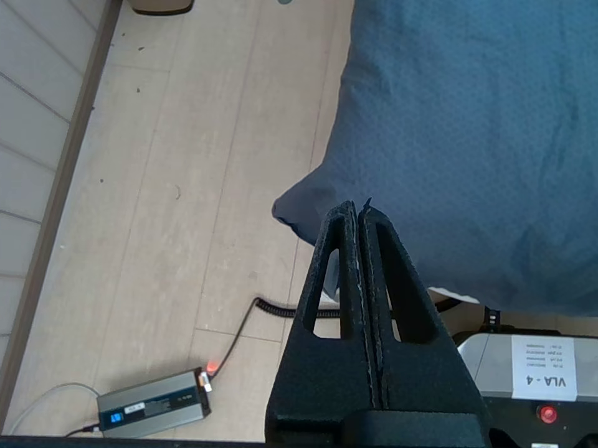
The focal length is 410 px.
### How much distance separates the camera from the spot at (352, 142)? Reply in plain English.
About 39.9 cm from the camera.

### Which one's nearer, the spot at (308, 40) or the spot at (493, 165)? Reply in plain English.
Closer: the spot at (493, 165)

### The spot at (511, 238) vs the spot at (151, 276): is the first one nearer the camera?
yep

### Which has the larger distance to the camera, the spot at (12, 254) or the spot at (491, 99)? Reply in plain English.
Farther: the spot at (12, 254)

